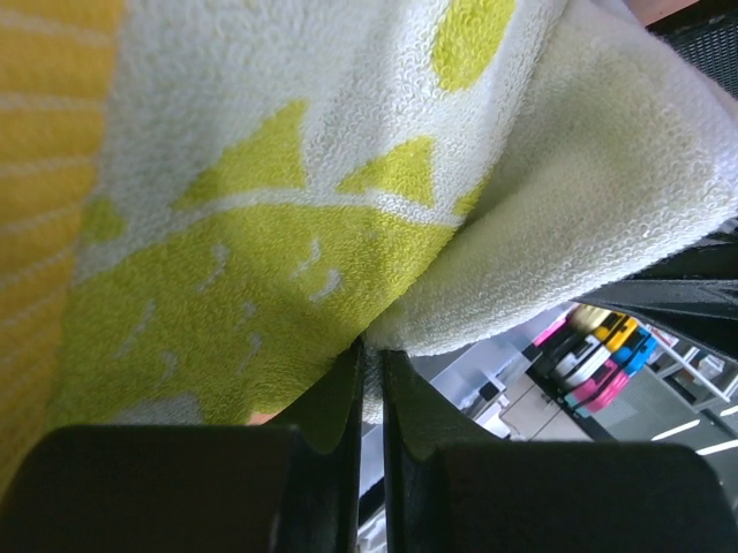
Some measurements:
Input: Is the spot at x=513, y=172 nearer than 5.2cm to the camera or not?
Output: no
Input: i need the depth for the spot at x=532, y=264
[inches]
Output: 4.2in
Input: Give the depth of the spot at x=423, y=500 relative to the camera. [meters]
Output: 0.041m
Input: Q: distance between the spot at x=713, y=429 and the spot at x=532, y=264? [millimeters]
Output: 4365mm
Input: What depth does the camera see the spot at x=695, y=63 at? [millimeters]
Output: 115mm
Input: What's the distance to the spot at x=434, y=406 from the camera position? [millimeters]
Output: 86mm
